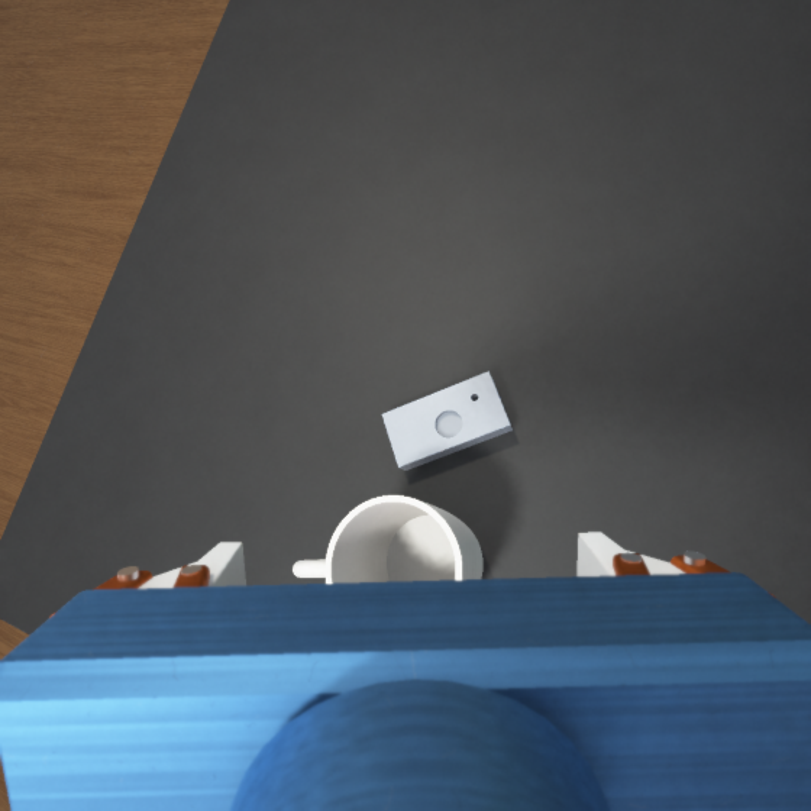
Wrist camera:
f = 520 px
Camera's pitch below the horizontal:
68 deg
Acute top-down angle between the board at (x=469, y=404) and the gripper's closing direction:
16 deg
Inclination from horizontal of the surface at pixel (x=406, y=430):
0 deg
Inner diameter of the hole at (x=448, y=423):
20 mm
